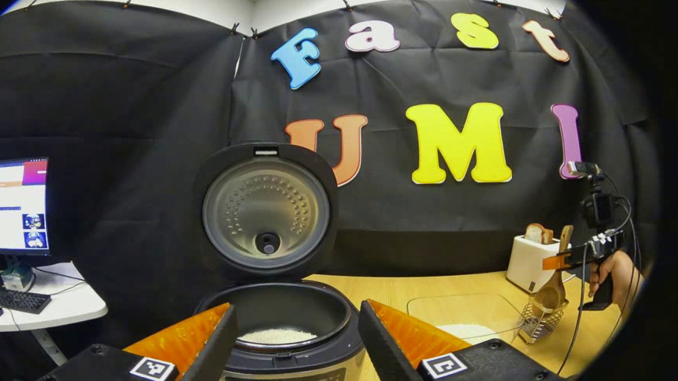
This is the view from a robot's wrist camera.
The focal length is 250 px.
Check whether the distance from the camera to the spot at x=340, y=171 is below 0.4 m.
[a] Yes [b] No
[b]
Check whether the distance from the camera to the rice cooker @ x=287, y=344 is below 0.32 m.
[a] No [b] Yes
[b]
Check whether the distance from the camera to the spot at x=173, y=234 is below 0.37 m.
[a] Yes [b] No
[b]
